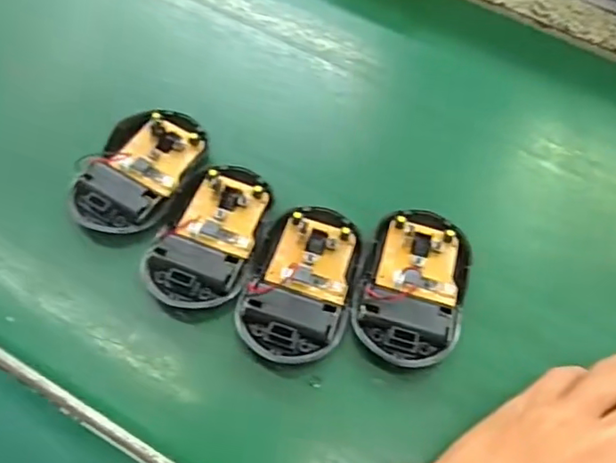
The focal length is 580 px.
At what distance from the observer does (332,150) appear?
0.394 metres

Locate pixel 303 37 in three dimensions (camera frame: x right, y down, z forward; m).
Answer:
(-0.003, -0.146, 0.435)

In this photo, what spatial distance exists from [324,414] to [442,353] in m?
0.071

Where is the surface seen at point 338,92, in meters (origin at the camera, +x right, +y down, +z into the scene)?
(0.022, -0.100, 0.413)

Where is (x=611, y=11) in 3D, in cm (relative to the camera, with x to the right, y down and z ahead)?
(24.5, -17.8, 46.6)

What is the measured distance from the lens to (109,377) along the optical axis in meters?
0.303

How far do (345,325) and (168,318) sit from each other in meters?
0.098

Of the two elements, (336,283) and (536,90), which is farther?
(536,90)

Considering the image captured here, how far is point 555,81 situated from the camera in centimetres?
44.5

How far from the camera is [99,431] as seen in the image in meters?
0.288

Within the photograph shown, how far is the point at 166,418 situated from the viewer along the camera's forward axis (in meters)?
0.297

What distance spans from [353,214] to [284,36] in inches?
6.18

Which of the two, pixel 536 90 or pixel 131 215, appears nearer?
pixel 131 215

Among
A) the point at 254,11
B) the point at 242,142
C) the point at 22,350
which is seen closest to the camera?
the point at 22,350

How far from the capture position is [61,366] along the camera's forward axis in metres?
0.305

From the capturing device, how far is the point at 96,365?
30.6 centimetres

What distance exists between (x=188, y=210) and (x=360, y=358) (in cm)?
13.2

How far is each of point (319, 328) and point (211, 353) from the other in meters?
0.060

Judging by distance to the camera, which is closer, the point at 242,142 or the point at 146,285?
the point at 146,285

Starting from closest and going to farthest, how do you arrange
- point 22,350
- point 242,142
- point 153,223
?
point 22,350 → point 153,223 → point 242,142

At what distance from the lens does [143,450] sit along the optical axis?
28.5 centimetres

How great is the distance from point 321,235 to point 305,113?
105 mm

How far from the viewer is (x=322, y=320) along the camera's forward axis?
308 millimetres
